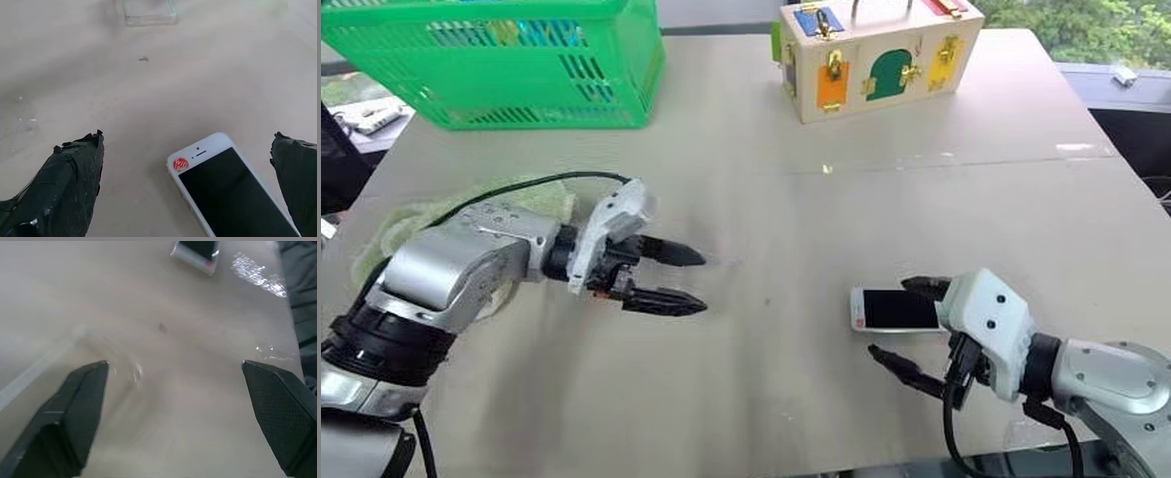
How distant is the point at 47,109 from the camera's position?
203 mm

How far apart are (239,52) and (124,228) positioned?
0.201 metres

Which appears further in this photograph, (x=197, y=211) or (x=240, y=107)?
(x=240, y=107)

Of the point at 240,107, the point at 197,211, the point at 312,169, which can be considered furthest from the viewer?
the point at 240,107

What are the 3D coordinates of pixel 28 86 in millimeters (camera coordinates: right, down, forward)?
(-109, -27, 213)

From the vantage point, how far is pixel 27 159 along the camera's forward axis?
18.0 centimetres

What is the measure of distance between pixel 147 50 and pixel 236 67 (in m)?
0.090

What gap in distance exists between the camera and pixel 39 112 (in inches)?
7.89

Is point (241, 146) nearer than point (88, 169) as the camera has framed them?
No

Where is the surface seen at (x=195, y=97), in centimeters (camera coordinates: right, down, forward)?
(3.3, -1.8, 22.4)

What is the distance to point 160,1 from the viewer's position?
0.286 meters

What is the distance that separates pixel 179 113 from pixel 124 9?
0.461 ft

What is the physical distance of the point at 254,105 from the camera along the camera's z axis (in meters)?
0.222

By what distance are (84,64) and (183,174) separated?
0.135m

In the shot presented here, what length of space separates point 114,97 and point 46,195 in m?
0.164

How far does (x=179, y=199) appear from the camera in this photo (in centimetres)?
17.5

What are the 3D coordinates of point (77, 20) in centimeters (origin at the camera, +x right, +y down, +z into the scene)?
(-8.4, -10.1, 26.1)

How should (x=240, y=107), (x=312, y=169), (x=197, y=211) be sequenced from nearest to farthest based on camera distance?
(x=312, y=169) → (x=197, y=211) → (x=240, y=107)

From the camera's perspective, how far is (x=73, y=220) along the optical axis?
0.070 meters

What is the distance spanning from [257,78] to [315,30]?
119 millimetres

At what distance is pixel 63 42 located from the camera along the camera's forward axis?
0.243m

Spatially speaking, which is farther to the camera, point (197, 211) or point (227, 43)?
point (227, 43)

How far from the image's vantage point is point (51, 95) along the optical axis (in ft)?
0.689
